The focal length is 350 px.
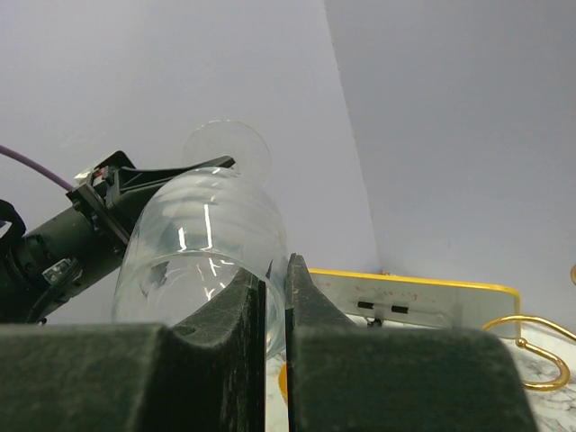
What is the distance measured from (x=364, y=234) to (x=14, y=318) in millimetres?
759

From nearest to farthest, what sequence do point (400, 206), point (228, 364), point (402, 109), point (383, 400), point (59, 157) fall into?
point (383, 400) < point (228, 364) < point (59, 157) < point (402, 109) < point (400, 206)

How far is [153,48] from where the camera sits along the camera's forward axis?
0.56m

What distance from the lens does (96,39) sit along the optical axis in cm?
51.5

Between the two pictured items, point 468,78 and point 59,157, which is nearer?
point 59,157

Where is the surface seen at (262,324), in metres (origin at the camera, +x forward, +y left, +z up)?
(0.110, 0.009, -0.033)

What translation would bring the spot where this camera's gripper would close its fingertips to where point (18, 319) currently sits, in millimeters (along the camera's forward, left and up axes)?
(91, 182, -50)

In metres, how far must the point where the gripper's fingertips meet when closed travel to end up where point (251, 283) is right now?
0.04

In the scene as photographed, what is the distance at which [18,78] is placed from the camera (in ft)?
1.55

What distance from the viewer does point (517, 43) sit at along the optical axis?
48.2 centimetres

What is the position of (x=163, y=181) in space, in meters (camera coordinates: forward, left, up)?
(0.246, 0.089, 0.026)

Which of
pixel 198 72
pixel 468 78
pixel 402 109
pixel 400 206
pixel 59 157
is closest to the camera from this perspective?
pixel 59 157

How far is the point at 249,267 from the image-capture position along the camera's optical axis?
0.437ft

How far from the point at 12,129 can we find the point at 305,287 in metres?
0.56

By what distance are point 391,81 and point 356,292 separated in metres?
0.41

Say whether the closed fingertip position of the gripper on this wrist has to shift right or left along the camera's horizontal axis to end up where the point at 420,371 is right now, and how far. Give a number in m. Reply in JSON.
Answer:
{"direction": "right", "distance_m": 0.017}

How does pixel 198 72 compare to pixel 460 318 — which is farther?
pixel 198 72

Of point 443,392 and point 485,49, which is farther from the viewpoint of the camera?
point 485,49

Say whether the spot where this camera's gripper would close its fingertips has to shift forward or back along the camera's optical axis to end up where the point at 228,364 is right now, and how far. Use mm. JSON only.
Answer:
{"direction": "back", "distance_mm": 89}

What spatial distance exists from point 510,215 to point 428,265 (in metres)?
0.25

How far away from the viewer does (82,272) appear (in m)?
0.25

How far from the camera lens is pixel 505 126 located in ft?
1.78

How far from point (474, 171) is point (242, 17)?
498 mm

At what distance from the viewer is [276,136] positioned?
713 mm

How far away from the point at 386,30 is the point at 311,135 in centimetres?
24.2

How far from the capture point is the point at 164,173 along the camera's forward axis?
0.26 meters

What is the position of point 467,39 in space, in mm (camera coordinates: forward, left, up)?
(533, -270, 275)
